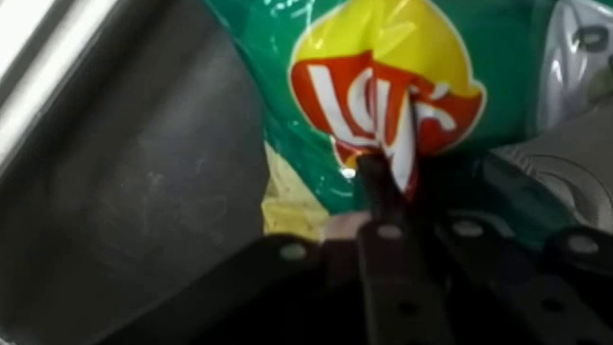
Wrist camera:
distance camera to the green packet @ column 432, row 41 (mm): 139
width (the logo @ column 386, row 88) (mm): 35
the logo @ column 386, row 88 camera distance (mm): 142
